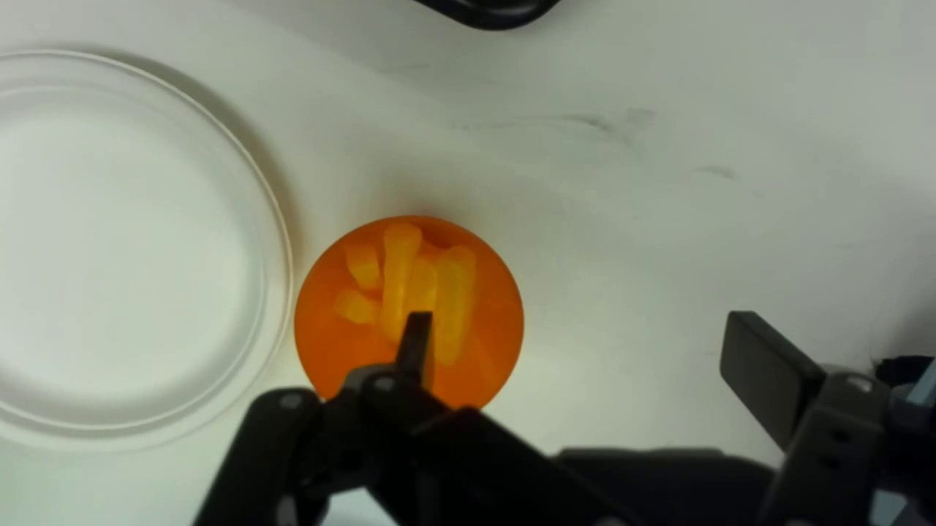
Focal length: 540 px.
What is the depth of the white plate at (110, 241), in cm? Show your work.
True span: about 17.1 cm
Edges: (146, 72), (146, 447)
Apparent span = 447 - 72 = 375 px
Depth = focal length * true span / apparent span = 540 * 17.1 / 375 = 24.6 cm
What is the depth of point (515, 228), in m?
0.26
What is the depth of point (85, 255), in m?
0.24
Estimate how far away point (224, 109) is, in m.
0.24
